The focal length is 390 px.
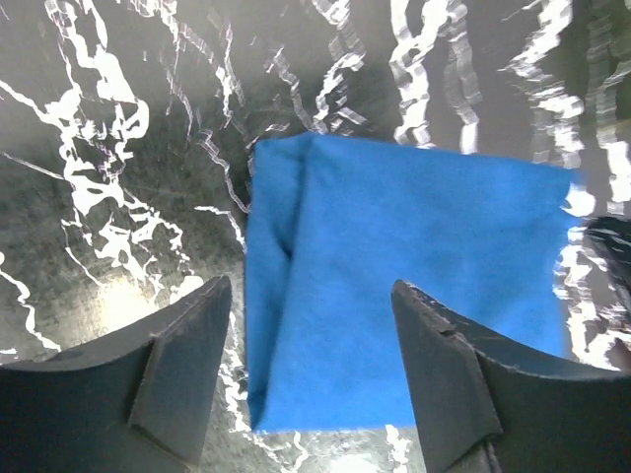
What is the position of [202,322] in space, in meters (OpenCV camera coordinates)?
(-0.034, 0.024, 0.113)

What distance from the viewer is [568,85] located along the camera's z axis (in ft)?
1.024

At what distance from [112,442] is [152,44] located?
0.233m

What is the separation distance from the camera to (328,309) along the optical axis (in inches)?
9.63

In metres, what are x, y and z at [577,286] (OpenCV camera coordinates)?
(0.232, 0.041, 0.339)

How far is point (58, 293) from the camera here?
232 mm

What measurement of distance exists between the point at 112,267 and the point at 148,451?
186 millimetres

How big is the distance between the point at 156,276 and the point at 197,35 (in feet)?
0.502

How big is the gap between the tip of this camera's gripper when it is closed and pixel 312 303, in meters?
0.095

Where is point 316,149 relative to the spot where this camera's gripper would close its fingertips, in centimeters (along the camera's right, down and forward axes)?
(0.2, -7.4, 8.2)

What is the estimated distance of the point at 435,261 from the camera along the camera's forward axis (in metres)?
0.259

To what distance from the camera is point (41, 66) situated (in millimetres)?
217

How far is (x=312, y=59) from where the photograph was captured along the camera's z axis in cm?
25.6

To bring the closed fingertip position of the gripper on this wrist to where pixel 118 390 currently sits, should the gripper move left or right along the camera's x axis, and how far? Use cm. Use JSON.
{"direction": "left", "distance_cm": 3.2}

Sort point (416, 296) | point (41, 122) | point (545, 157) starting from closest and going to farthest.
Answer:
point (416, 296), point (41, 122), point (545, 157)

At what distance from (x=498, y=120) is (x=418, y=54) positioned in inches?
3.27

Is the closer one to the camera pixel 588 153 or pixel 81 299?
pixel 81 299

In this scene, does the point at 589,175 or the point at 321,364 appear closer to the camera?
the point at 321,364

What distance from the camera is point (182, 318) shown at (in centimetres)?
9.8

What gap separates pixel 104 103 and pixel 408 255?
0.691 ft

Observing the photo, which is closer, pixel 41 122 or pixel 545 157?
pixel 41 122

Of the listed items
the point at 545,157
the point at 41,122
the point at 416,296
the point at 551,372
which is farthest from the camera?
the point at 545,157

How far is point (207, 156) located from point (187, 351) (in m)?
0.171

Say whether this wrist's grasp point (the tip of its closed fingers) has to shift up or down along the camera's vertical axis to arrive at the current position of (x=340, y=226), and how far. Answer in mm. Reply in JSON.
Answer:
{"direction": "up", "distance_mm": 28}

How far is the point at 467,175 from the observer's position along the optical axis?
252mm

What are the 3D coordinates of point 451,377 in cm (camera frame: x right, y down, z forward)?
(3.1, 3.2, 8.8)

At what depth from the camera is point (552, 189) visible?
27.2 cm
